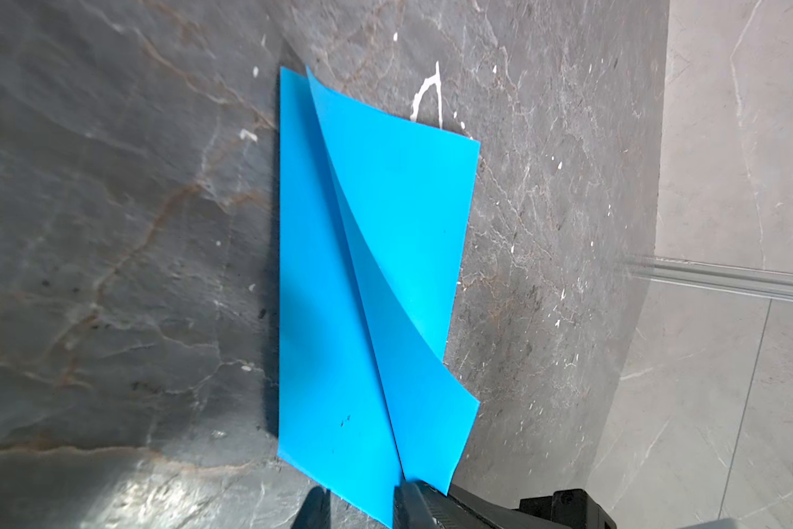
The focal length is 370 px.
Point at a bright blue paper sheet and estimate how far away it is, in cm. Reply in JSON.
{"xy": [376, 174], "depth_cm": 12.5}
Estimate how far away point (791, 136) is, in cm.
47.1
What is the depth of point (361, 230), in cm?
12.5
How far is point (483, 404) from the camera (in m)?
0.237
